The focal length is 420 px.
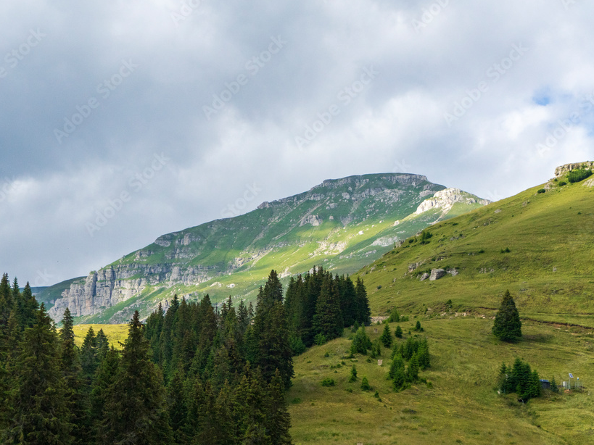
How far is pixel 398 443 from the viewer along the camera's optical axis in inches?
2008

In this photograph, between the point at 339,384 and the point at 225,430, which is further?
the point at 339,384

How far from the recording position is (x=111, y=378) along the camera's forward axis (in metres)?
42.2

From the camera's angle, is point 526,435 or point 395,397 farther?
point 395,397

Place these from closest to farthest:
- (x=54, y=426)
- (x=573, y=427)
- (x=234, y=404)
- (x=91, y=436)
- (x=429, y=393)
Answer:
(x=54, y=426), (x=91, y=436), (x=234, y=404), (x=573, y=427), (x=429, y=393)

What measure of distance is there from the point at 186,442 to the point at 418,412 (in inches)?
1409

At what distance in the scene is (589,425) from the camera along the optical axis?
62157 millimetres

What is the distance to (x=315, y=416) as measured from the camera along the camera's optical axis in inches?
2492

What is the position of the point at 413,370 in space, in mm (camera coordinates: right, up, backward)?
(21520, -27639, -79102)

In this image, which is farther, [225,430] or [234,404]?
[234,404]

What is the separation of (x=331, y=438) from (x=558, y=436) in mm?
32507

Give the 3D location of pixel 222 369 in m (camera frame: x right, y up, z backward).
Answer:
(-13.37, -26.34, -74.89)

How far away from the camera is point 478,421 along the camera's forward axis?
205ft

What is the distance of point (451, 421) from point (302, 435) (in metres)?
22.2

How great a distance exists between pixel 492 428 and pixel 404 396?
15422 millimetres

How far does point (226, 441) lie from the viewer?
42518mm

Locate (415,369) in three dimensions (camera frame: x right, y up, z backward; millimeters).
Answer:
(22082, -27565, -79679)

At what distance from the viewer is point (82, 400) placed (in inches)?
1684

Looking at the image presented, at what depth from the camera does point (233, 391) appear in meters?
64.8

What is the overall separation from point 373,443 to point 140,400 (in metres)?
29.2

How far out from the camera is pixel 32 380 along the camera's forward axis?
34551mm

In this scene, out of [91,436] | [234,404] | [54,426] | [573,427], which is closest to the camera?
[54,426]

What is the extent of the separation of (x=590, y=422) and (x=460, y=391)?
18.8 m
